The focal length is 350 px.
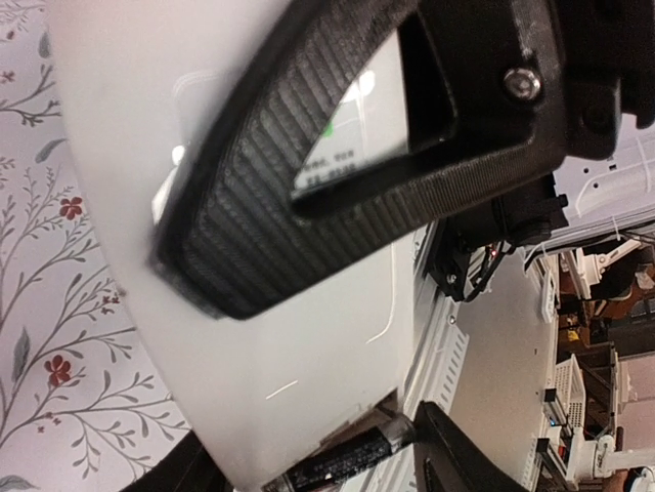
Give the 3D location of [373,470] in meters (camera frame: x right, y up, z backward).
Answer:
(0.041, -0.192, -0.248)

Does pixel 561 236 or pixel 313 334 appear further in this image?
pixel 561 236

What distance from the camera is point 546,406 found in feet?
1.840

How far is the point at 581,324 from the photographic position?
205.9cm

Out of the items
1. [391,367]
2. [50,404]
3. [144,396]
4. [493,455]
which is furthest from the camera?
[493,455]

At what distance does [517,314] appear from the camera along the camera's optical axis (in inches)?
20.77

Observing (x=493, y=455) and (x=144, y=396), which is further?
(x=493, y=455)

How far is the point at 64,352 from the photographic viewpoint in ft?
0.459

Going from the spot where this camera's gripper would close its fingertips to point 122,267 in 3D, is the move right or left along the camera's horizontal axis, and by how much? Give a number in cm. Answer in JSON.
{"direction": "left", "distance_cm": 2.4}

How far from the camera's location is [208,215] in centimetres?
3.5

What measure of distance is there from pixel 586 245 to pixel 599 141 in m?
0.665

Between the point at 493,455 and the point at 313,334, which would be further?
the point at 493,455

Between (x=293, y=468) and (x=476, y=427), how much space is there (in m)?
0.394

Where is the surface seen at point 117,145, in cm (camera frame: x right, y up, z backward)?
(-2.2, 1.0, -3.2)

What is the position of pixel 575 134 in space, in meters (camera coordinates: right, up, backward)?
(0.056, 0.024, -0.062)

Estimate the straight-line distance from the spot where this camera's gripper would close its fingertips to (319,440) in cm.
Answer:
2.2

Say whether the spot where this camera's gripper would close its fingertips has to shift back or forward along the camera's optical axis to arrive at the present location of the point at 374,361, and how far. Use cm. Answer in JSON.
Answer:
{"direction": "back", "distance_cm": 1.9}

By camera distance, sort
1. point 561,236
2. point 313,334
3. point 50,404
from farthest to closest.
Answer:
1. point 561,236
2. point 50,404
3. point 313,334

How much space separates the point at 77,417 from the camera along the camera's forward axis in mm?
134

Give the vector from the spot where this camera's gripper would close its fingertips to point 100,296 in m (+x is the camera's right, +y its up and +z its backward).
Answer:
(-0.121, 0.023, -0.068)

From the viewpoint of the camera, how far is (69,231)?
15.6 cm

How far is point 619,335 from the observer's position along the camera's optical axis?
284.4 cm

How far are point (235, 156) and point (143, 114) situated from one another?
0.012 m

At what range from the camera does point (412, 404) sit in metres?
0.298

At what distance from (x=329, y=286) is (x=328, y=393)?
25 millimetres

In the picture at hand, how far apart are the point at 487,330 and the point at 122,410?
0.439m
